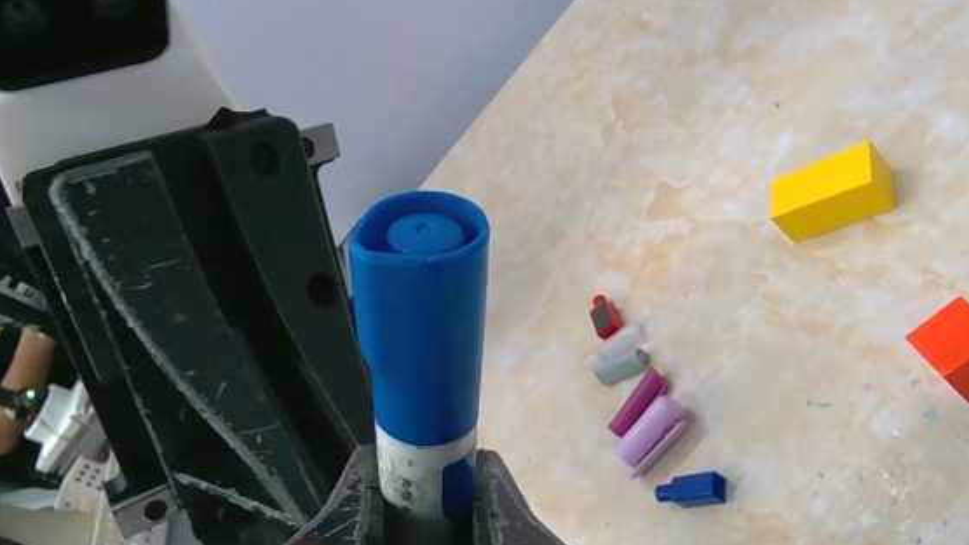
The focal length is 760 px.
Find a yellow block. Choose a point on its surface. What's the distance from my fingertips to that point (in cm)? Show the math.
Where the fingertips would meet: pixel (438, 464), depth ≈ 14.9 cm
Yellow block: pixel (833, 190), depth ≈ 35.5 cm
Forward = object depth - fingertip depth = 35.5 - 14.9 = 20.6 cm
Right of the fingertips ≈ 18.2 cm
Down from the fingertips ≈ -10.1 cm
Total distance = √(forward² + right² + down²) = √(20.6² + 18.2² + (-10.1)²) = 29.3 cm
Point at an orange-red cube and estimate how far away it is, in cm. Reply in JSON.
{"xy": [964, 345], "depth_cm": 27.7}
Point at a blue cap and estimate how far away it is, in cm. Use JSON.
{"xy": [419, 310], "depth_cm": 8.7}
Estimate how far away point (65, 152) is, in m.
0.168
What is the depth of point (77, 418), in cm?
137.3
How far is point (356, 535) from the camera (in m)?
0.097
